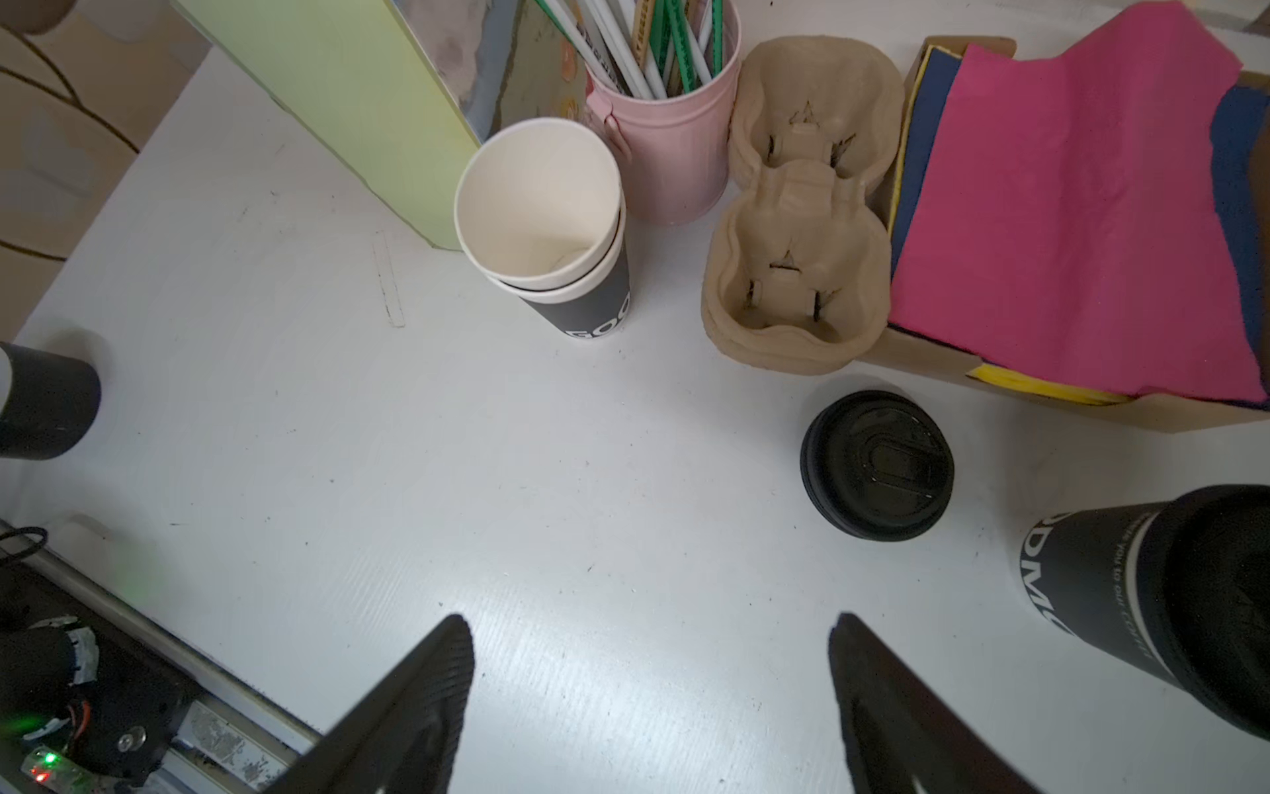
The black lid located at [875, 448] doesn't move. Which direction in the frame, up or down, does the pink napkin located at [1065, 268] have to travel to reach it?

down

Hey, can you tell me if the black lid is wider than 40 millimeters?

yes

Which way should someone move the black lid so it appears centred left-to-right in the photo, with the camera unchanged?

left

